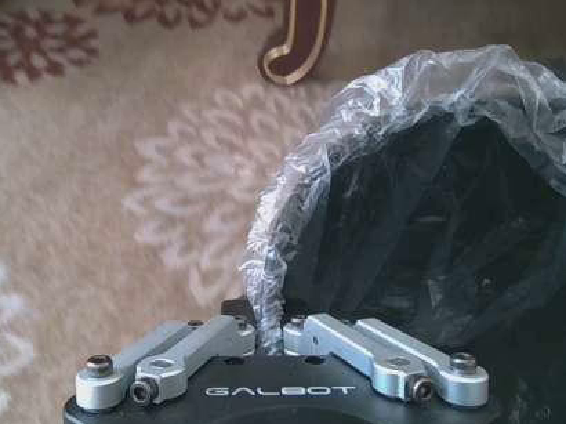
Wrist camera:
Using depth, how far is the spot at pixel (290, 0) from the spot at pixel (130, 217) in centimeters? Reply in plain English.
Best guess: 36.3 cm.

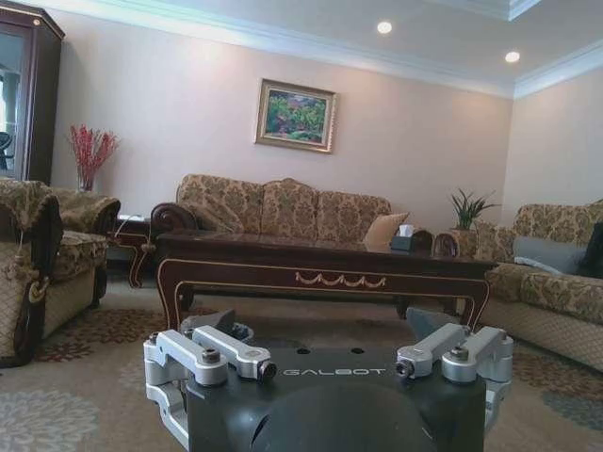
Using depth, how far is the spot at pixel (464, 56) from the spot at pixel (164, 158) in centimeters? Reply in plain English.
Best guess: 332.4 cm.

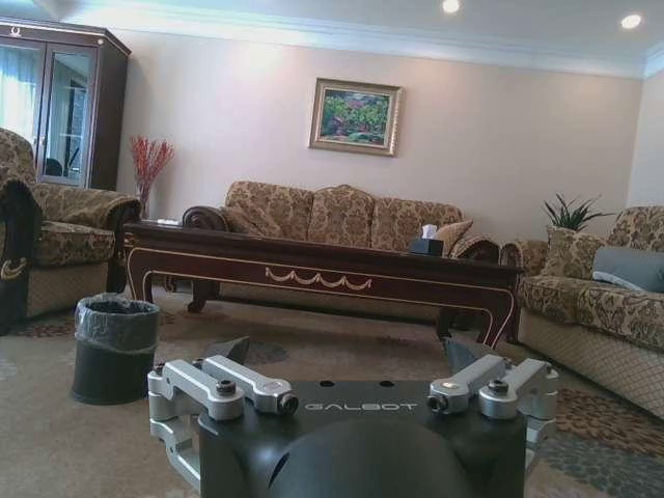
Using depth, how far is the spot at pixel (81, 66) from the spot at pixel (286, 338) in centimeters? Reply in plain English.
Best guess: 313.3 cm.

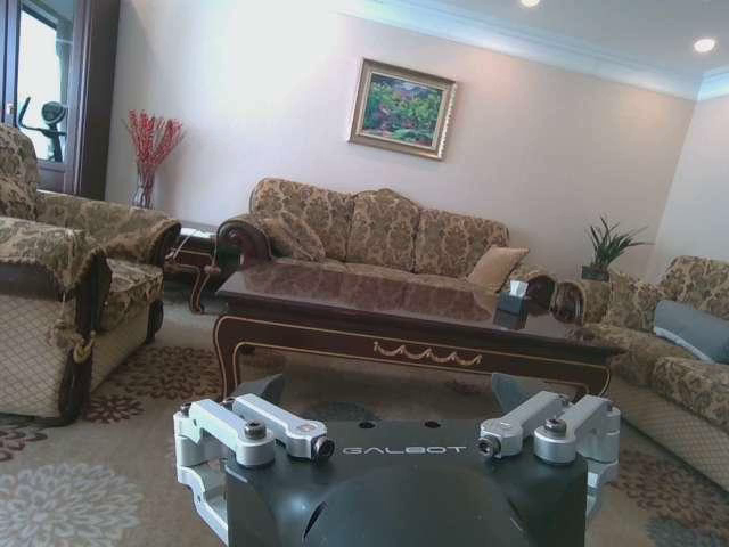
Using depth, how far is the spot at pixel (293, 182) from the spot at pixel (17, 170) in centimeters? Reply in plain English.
Best guess: 178.3 cm.

